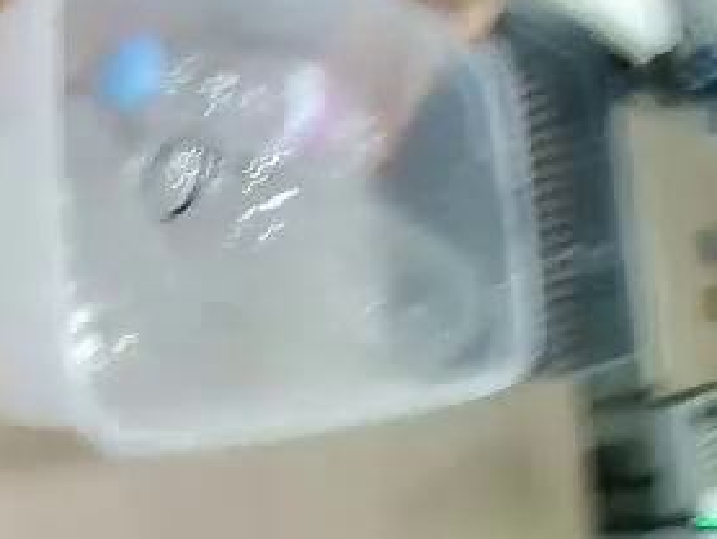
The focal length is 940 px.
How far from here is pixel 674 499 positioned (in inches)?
74.42

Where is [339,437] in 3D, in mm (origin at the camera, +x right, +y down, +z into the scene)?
(-15, 124, 689)

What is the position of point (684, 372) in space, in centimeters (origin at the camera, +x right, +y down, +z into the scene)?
(71.5, 21.7, 195.8)

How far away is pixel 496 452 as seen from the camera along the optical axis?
86.5 cm

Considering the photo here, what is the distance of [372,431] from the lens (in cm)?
71.9

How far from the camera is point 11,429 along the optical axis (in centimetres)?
47.5

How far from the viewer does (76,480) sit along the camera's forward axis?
0.499m

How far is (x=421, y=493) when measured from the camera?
29.80 inches

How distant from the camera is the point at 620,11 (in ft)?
4.605

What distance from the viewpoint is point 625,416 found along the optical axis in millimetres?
1985

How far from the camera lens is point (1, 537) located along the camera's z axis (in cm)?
45.5
